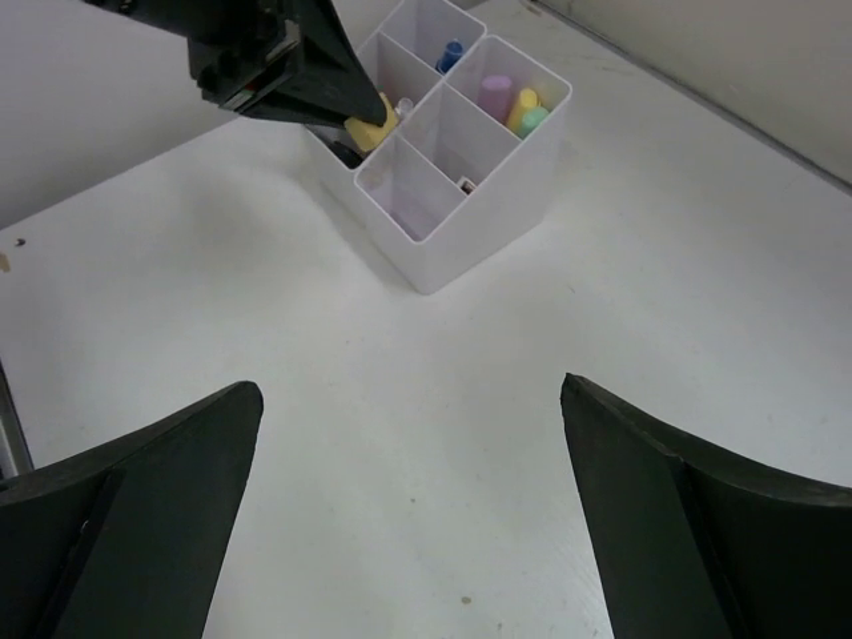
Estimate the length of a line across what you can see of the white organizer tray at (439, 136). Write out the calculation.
Real size ≈ 19.0 cm
Edge pixels: (375, 243), (511, 46)
Apparent size = √((511 - 375)² + (243 - 46)²) = 239 px
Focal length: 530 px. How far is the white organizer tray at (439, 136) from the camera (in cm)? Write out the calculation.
Depth = focal length · real size / apparent size = 530 · 19.0 / 239 = 42.1 cm
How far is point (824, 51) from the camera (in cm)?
46.7
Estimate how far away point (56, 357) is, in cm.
43.7
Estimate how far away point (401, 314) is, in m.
0.44
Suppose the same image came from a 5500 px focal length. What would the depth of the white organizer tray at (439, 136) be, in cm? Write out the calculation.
Depth = focal length · real size / apparent size = 5500 · 19.0 / 239 = 437.2 cm
